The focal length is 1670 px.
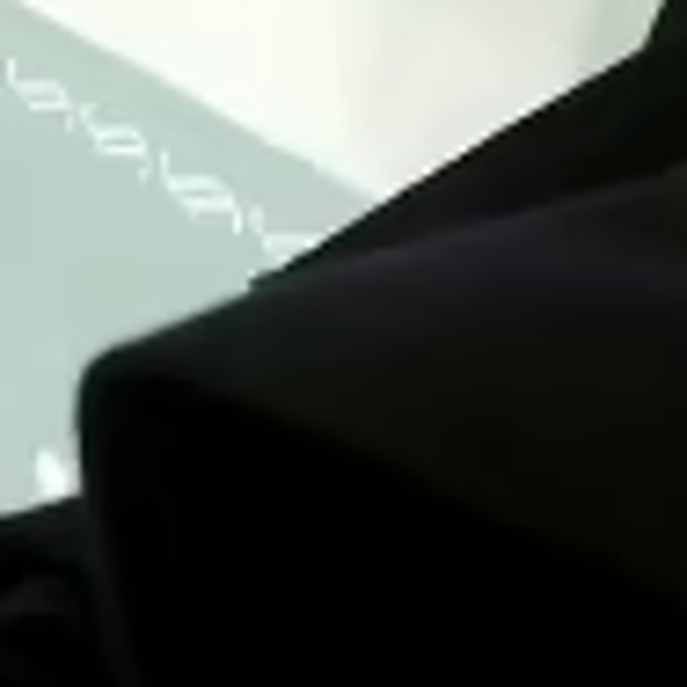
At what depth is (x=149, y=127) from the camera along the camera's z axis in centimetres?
41.3

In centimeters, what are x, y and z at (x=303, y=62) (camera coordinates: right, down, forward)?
(-0.9, -6.2, 36.7)

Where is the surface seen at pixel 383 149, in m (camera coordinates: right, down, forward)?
(0.008, -0.040, 0.349)

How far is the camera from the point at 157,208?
0.41m

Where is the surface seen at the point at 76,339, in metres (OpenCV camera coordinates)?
(-0.071, -0.001, 0.442)

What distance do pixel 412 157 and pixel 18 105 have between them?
0.16m

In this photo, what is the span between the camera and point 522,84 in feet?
1.05

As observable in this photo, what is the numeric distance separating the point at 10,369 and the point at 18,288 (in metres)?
0.02

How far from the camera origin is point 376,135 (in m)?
0.35

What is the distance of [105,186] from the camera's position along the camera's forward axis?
428mm

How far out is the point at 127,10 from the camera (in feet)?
1.36

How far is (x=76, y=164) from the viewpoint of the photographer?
438mm

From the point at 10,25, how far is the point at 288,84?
12.2cm

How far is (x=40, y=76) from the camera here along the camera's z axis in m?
0.45

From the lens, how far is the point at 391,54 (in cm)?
34.6
